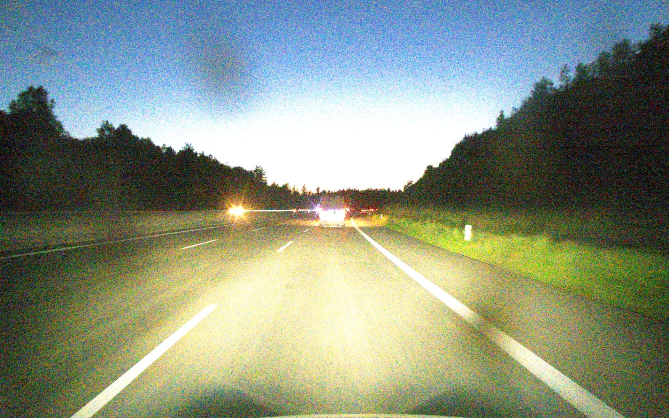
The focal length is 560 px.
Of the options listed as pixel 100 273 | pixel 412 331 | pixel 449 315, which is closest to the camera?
pixel 412 331

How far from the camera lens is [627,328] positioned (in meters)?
7.78

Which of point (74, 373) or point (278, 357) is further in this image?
point (278, 357)

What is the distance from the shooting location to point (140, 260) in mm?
16317

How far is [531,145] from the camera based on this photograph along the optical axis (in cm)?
4303

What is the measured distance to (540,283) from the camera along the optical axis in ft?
41.8

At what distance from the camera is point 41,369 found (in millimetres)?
5400

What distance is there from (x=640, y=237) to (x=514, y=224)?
36.7 ft

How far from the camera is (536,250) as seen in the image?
1508 cm

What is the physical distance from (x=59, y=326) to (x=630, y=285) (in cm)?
935

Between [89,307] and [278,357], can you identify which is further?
[89,307]

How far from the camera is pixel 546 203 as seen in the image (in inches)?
1072

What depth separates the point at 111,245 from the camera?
22.4 metres

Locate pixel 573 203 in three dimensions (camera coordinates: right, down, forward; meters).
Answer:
(9.48, -0.09, 22.83)

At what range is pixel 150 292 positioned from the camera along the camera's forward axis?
10375 millimetres

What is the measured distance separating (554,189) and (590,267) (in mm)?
18697

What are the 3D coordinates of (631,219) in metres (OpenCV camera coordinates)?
(9.69, 0.46, 18.73)

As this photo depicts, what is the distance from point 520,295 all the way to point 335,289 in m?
3.55

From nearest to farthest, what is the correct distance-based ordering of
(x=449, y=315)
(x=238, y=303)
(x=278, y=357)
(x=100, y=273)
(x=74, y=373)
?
(x=74, y=373), (x=278, y=357), (x=449, y=315), (x=238, y=303), (x=100, y=273)

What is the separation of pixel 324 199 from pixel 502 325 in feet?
114

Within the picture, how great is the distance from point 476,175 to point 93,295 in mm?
53719

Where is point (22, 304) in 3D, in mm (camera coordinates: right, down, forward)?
(-4978, 1488, 8826)

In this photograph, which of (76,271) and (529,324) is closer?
(529,324)
